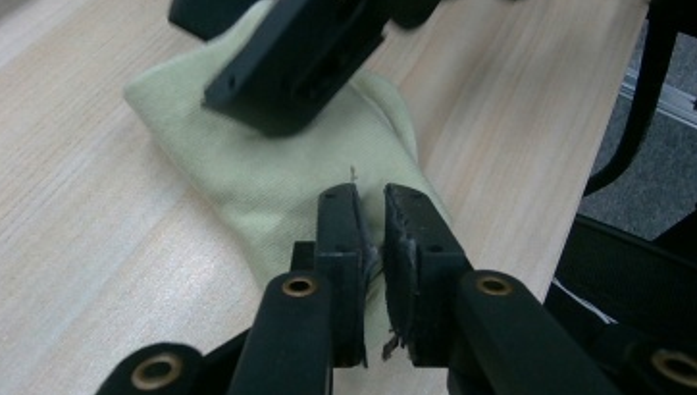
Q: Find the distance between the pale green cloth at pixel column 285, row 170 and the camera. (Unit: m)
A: 0.107
